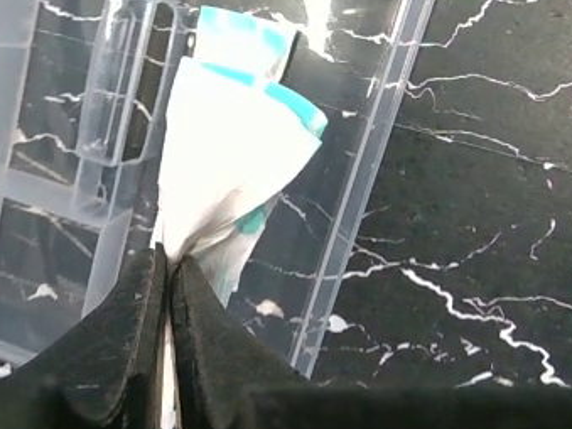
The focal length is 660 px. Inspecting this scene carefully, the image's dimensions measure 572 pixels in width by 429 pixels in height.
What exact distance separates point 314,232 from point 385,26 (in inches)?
2.63

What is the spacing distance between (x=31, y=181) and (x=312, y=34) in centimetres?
10.5

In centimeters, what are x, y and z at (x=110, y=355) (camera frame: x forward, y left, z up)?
(8.7, 2.3, -1.9)

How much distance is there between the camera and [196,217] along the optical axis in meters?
0.132

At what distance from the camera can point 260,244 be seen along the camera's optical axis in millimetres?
220

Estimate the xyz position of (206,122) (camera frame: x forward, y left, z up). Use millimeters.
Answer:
(124, 15, 17)

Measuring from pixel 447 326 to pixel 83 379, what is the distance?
0.530ft

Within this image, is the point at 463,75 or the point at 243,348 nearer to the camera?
the point at 243,348

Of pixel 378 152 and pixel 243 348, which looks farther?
pixel 378 152

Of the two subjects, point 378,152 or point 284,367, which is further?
point 378,152

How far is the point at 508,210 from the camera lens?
21.0 cm

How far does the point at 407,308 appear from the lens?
0.724ft

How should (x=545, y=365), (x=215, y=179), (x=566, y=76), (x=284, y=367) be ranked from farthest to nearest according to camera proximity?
(x=545, y=365) > (x=566, y=76) > (x=215, y=179) > (x=284, y=367)

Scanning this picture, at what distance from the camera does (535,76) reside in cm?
20.0

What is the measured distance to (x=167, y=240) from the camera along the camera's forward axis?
5.33 inches

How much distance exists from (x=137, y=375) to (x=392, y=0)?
0.494ft

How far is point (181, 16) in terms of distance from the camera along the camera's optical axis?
0.205 m

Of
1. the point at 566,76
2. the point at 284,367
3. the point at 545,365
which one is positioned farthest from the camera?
the point at 545,365

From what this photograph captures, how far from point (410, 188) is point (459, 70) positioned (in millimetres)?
38

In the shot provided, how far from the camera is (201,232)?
0.135 meters

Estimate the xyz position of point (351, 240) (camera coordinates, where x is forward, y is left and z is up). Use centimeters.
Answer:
(20.7, -1.9, -0.8)

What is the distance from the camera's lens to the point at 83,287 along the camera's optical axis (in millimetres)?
232

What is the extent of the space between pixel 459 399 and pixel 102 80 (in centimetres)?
19.1
